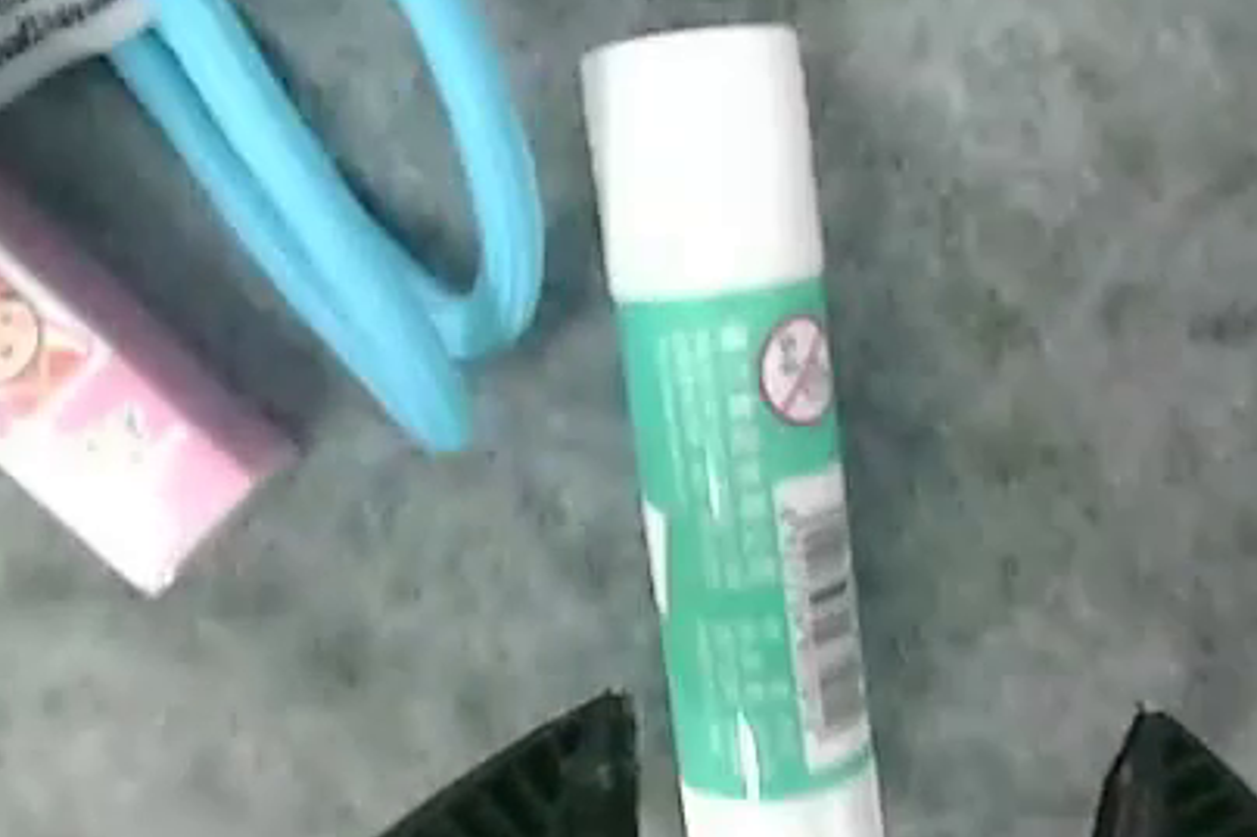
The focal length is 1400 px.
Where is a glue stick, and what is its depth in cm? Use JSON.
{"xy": [742, 530], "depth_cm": 13.4}
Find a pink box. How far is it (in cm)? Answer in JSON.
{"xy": [4, 353], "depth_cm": 13.2}
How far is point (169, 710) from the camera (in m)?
0.156
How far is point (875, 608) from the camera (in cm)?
15.2
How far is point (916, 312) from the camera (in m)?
0.145
